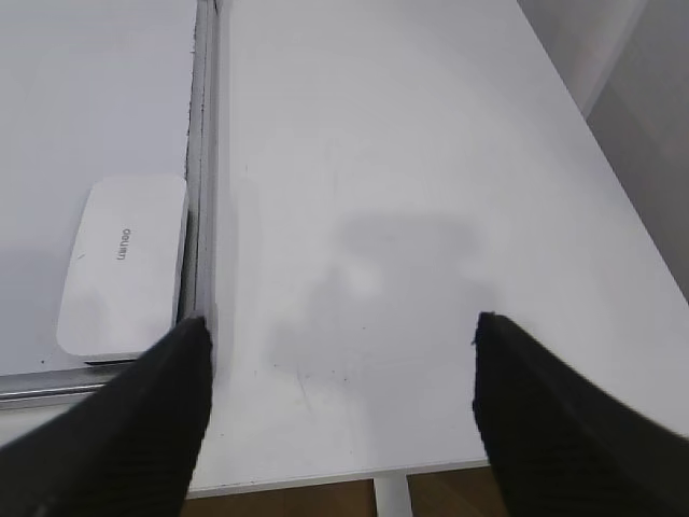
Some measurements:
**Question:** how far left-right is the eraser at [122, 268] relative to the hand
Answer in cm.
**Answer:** left 12.5 centimetres

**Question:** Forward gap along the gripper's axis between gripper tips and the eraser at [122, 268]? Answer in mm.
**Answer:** about 178 millimetres

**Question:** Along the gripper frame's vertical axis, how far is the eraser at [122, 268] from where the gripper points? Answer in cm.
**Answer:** down 7.0 centimetres

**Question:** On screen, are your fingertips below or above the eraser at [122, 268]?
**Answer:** below

